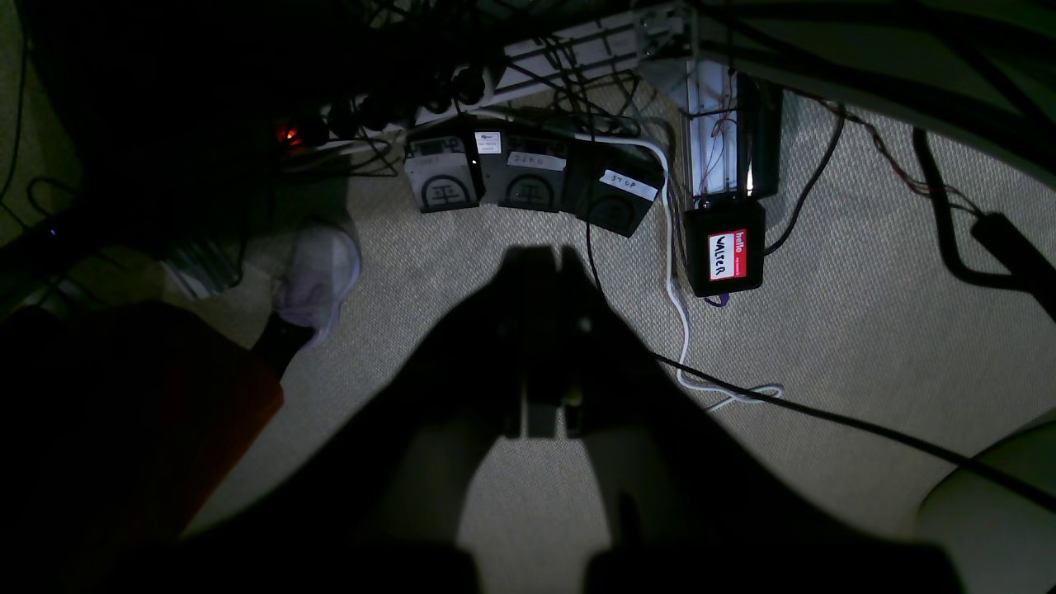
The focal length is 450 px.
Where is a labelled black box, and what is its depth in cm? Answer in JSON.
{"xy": [726, 251], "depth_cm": 66.1}
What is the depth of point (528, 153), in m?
0.645
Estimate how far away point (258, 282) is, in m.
0.776
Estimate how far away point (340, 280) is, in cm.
74.2
